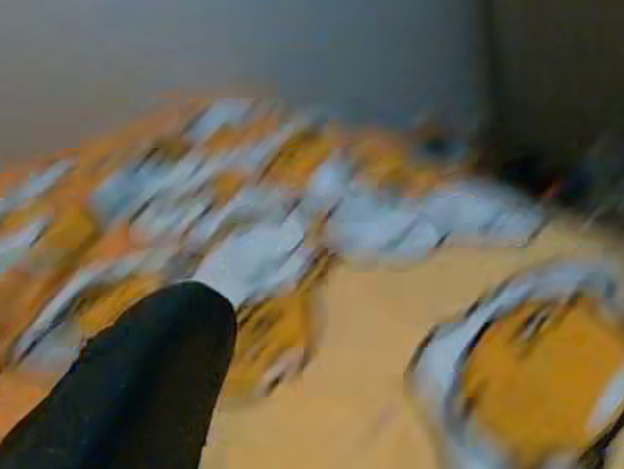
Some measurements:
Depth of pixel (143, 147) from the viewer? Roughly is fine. 1.07 m.
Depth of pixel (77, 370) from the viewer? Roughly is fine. 0.08 m.
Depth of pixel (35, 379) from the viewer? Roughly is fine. 0.54 m.
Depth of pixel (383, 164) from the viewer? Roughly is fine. 0.72 m.
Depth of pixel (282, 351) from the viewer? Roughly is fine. 0.46 m.
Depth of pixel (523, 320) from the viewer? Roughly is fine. 0.40 m.
